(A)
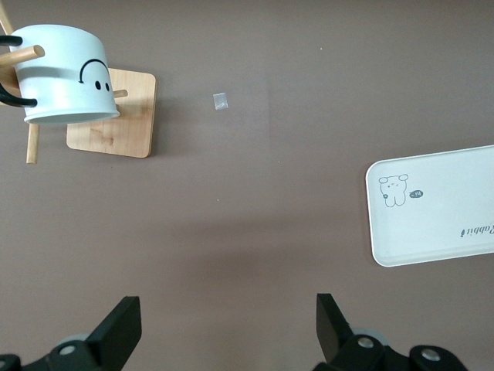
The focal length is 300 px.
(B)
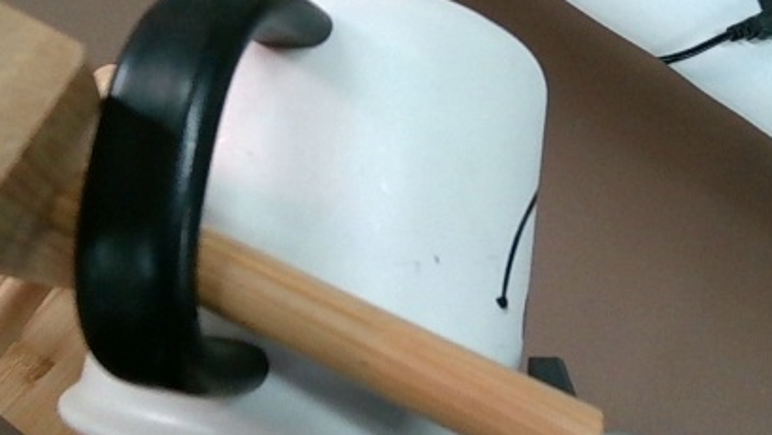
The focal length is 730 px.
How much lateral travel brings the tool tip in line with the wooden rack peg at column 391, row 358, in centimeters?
right 0.5 cm

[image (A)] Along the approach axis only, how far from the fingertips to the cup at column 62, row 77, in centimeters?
14.4 cm

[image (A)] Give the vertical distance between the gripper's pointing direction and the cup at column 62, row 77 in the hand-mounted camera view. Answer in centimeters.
up 16.0 cm

